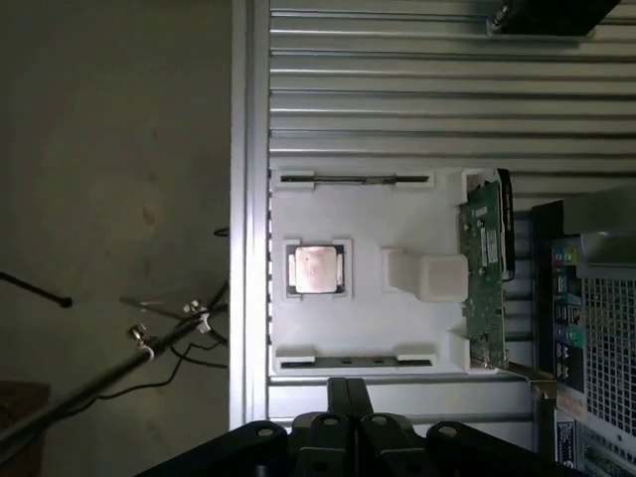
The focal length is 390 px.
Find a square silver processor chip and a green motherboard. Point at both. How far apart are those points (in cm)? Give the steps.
Square silver processor chip: pixel (316, 267), depth ≈ 35.5 cm
Green motherboard: pixel (480, 214), depth ≈ 32.8 cm
Difference in the image plane ≈ 14.6 cm
Depth difference = 35.5 - 32.8 = 2.7 cm
Distance = sqrt(difference in the image plane^2 + depth difference^2) = sqrt(14.6^2 + 2.7^2) = 14.8 cm
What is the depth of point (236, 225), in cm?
37.7
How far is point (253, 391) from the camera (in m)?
0.370
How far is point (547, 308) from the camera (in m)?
0.368
